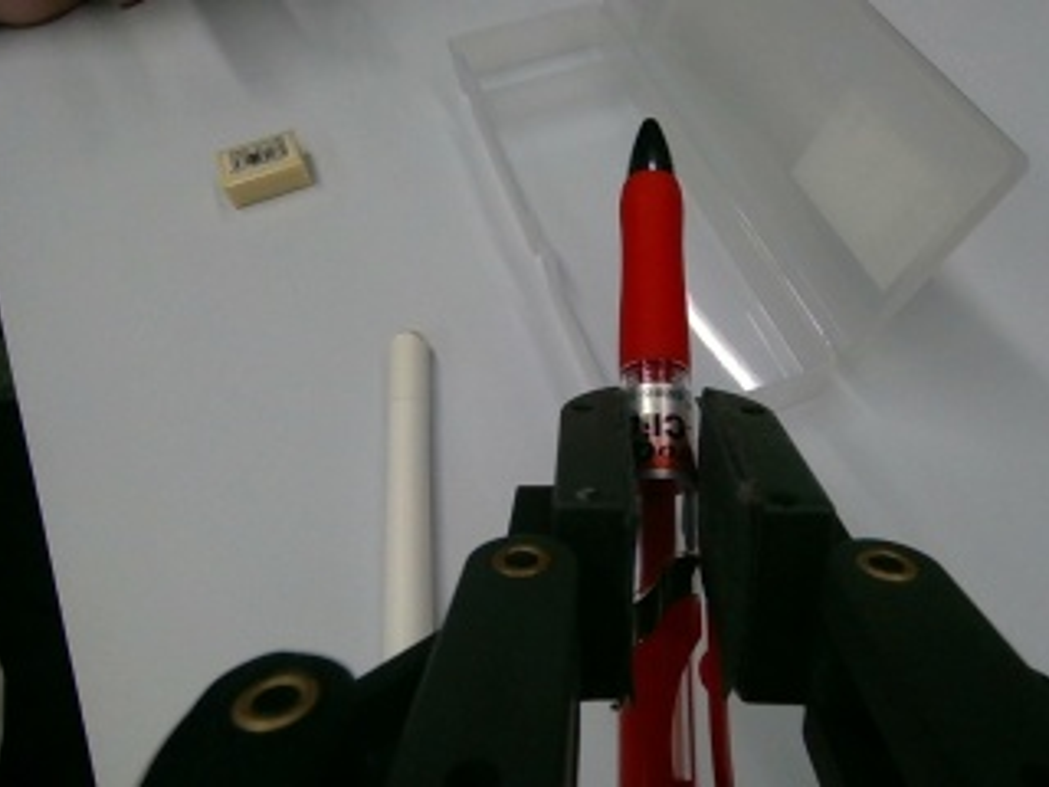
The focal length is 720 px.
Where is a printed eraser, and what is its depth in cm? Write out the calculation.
Location: (263, 172)
Opposite edges: (220, 183), (304, 155)
Apparent span = √((304 - 220)² + (183 - 155)²) = 89 px
Actual span ≈ 3.4 cm
Depth = focal length · actual span / apparent span = 720 · 3.4 / 89 = 27.5 cm
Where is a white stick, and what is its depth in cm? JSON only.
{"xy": [408, 582], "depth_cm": 19.9}
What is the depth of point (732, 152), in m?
0.269
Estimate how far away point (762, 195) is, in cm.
25.4
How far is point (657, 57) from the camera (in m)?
0.300
